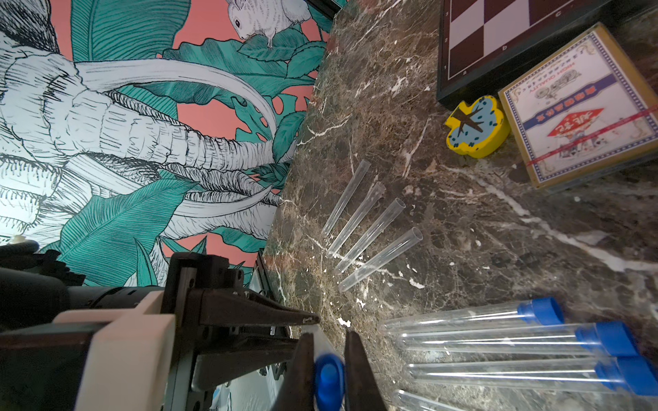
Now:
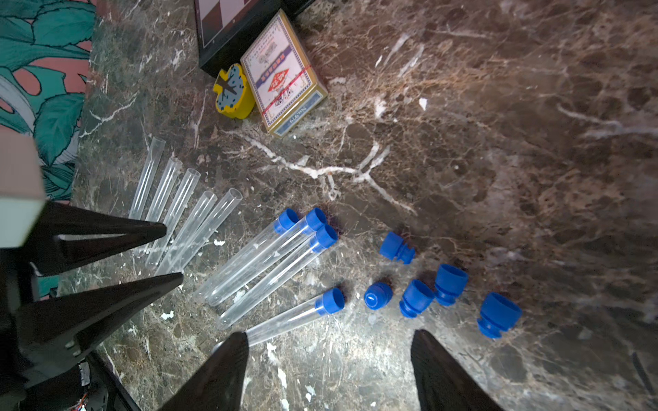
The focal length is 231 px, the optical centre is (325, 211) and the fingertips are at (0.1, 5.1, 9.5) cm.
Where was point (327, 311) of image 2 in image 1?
out of view
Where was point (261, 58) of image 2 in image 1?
[542, 91]
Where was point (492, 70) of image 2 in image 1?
out of view
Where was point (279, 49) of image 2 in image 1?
[585, 79]
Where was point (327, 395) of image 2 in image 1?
out of view
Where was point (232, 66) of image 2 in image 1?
[481, 98]
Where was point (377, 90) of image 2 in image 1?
out of view
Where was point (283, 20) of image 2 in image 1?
[604, 38]
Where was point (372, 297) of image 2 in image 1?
out of view
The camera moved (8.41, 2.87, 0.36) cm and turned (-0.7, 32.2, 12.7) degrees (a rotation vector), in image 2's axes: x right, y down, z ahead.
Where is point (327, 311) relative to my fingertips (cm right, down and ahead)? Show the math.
Match in image 1: out of view, so can't triangulate
Estimated depth ≈ 17.1 cm
Right of the camera ≈ 0.1 cm
Down from the camera ≈ 7.0 cm
From the fingertips = (right, down, depth) - fingertips = (0.1, 7.0, 17.1) - (0.1, 5.1, 9.5) = (0.0, 1.9, 7.6) cm
Between the fingers? no
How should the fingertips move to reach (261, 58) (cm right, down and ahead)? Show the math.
Match in image 1: (542, 91)
Lens distortion: small
With the camera's turn undone = (542, 91) rotated by (0.7, -32.2, -12.7) degrees = (349, 95)
Disparity in x = 349 - 261 = 88 px
Pixels from centre = 349 - 325 = 24 px
Depth = (focal length · move right - pixels from centre · move ahead) / disparity = (231 · 8.41 - 24 · 0.36) / 88 = (1942.71 - 8.64) / 88 = 1934.07 / 88 = 22.0 cm
Right of the camera ≈ -6.1 cm
Down from the camera ≈ -13.7 cm
From the fingertips = (right, down, depth) - fingertips = (-6.1, -13.7, 22.0) - (0.1, 5.1, 9.5) = (-6.2, -18.8, 12.5) cm
Between the fingers? no
